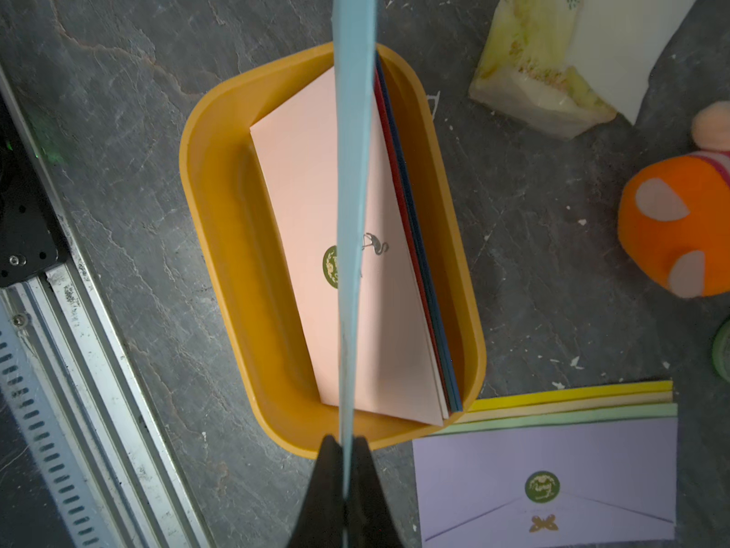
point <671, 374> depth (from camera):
27.6 cm.
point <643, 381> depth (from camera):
27.7 cm.
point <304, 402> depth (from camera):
25.3 cm.
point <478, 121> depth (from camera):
25.5 cm.
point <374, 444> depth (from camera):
21.3 cm.
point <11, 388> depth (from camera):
27.4 cm.
